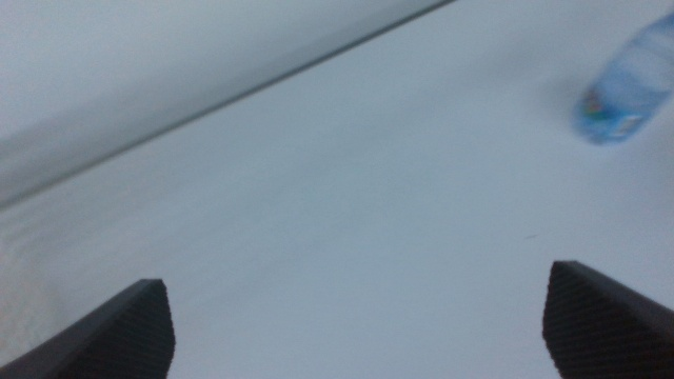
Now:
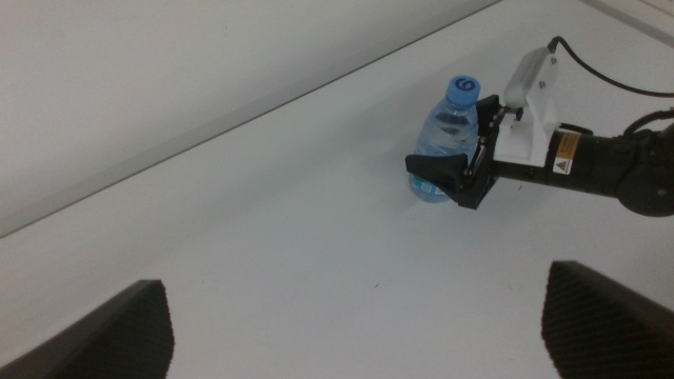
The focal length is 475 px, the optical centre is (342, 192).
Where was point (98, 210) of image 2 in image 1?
[224, 131]
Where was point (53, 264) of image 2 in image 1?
[183, 185]
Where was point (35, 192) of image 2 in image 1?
[157, 106]
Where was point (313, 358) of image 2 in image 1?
[458, 311]
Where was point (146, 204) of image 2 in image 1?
[274, 129]
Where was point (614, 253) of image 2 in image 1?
out of view
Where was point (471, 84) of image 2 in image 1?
out of view
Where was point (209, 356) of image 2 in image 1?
[348, 296]
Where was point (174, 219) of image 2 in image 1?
[303, 147]
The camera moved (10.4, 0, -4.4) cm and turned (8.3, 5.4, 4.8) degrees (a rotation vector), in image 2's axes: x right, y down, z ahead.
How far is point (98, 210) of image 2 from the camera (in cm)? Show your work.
In image 1: (224, 131)
Lens distortion: small
With the camera's turn undone = (224, 131) rotated by (-8.3, -5.4, -4.8) degrees = (174, 212)
Parallax in x = 174 - 98 = 76 px
Pixels from centre = 174 - 342 = -168 px
Depth = (focal length * move right - pixels from centre * move ahead) / parallax = (475 * 10.4 - (-168) * (-4.4)) / 76 = (4940 - 739.2) / 76 = 4200.8 / 76 = 55.3 cm
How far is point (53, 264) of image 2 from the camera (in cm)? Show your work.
In image 1: (183, 185)
Lens distortion: small
With the camera's turn undone = (183, 185) rotated by (-8.3, -5.4, -4.8) degrees = (132, 271)
Parallax in x = 132 - 53 = 79 px
Pixels from centre = 132 - 342 = -210 px
Depth = (focal length * move right - pixels from centre * move ahead) / parallax = (475 * 10.4 - (-210) * (-4.4)) / 79 = (4940 - 924) / 79 = 4016 / 79 = 50.8 cm
